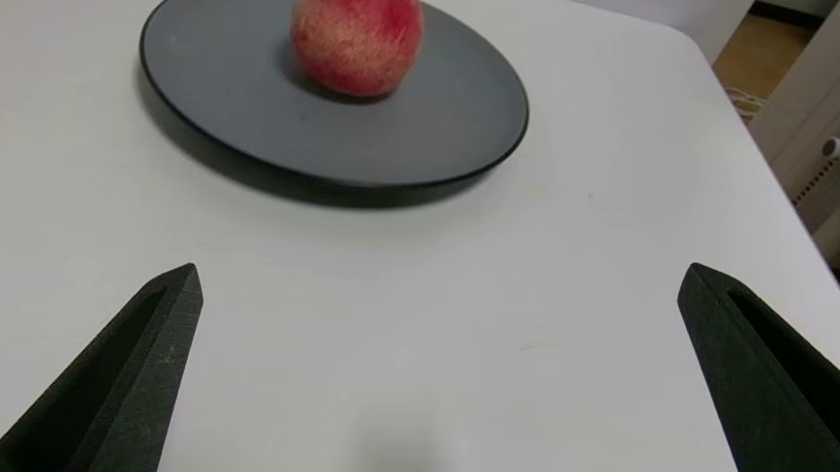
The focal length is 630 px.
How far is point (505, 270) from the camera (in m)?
0.321
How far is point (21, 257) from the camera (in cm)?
26.2
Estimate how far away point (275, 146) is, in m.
0.327
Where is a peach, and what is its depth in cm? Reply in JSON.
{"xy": [359, 8], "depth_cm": 32.8}
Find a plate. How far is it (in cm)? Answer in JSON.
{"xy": [423, 136], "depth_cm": 36.2}
